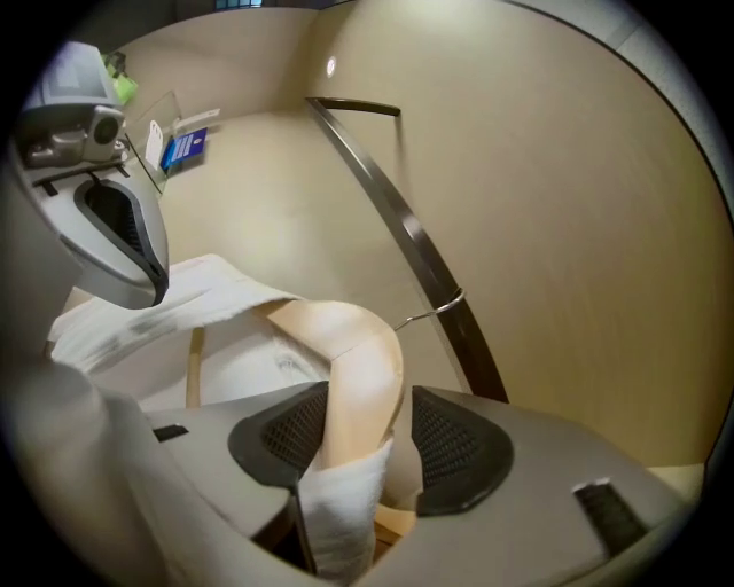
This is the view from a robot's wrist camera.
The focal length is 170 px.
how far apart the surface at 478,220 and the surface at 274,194 51.6 centimeters
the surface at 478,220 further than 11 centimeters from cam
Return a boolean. true
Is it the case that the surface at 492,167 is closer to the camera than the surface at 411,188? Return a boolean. true
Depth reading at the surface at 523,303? 22.6 centimeters
